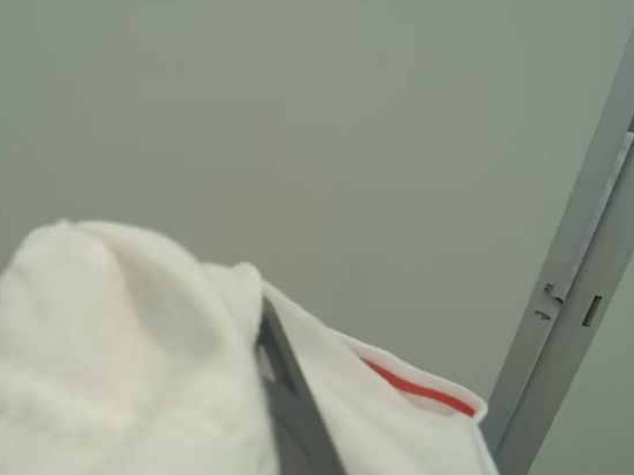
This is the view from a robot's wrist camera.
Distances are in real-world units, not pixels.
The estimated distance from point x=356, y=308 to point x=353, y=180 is 140 millimetres.
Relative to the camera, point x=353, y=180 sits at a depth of 591 millimetres.
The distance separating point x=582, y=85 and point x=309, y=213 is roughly 282 millimetres.
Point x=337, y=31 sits 549 millimetres from the camera.
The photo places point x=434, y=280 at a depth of 627 millimetres.
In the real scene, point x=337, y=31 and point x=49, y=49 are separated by 280 millimetres, point to point.
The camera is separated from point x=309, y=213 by 597 millimetres.
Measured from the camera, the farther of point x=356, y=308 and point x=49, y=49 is point x=356, y=308.
